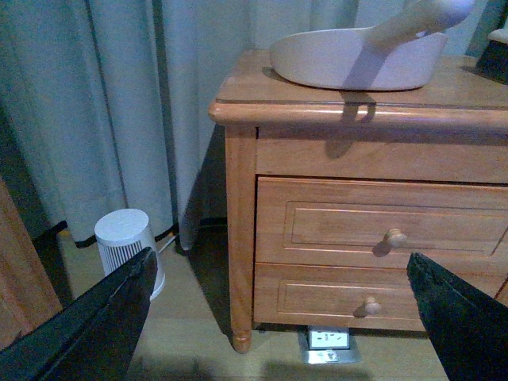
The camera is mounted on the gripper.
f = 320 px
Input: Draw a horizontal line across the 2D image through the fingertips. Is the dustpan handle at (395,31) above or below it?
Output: above
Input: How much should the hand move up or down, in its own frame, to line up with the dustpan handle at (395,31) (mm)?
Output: up 55
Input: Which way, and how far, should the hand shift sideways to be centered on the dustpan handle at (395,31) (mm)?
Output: right 128
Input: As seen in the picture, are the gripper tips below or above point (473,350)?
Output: above
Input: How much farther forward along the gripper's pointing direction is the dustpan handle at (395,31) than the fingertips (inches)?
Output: 10.3
